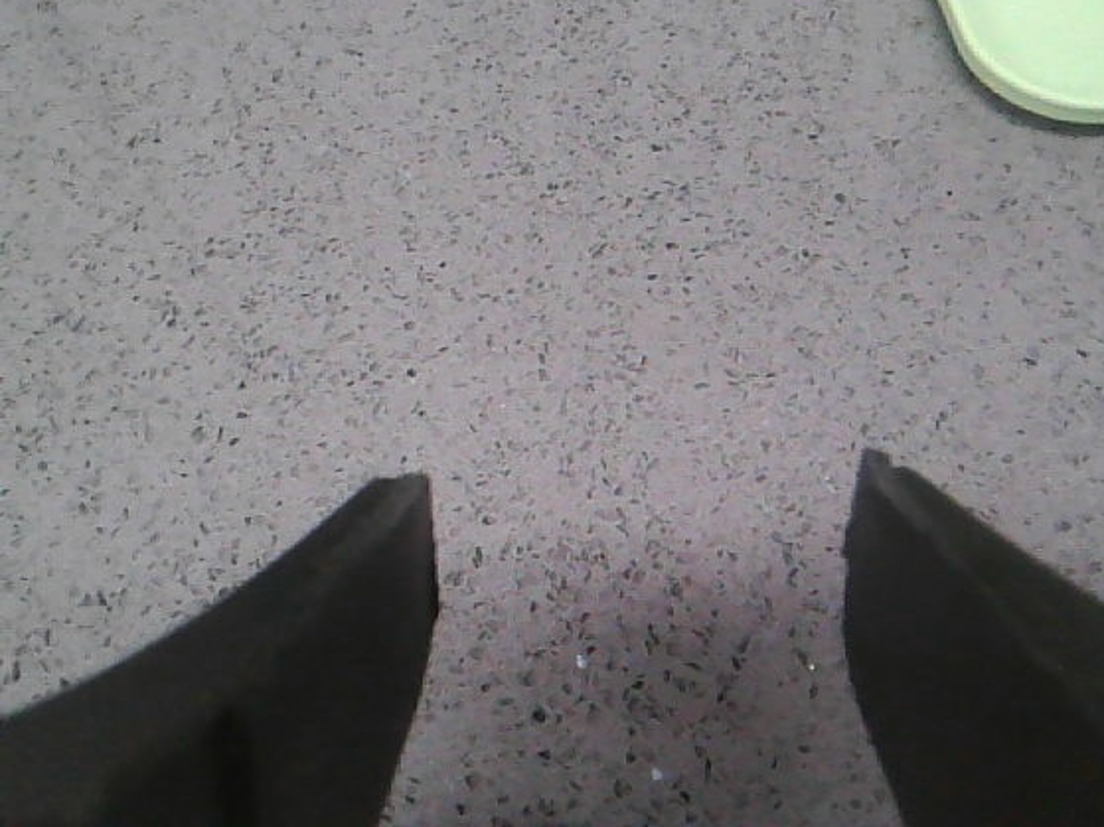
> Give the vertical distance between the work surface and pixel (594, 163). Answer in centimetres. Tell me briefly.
Its height is 0.0 cm.
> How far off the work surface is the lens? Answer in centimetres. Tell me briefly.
The camera is at 21.5 cm.
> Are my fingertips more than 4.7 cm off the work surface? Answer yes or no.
Yes.
